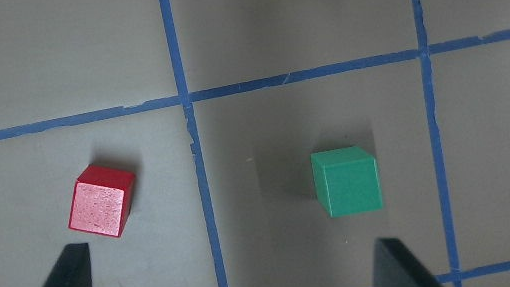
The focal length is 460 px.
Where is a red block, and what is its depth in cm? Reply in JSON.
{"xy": [102, 198], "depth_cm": 42.1}
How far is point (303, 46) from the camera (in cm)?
45.9
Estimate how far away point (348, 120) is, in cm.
46.6
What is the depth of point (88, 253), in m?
0.145
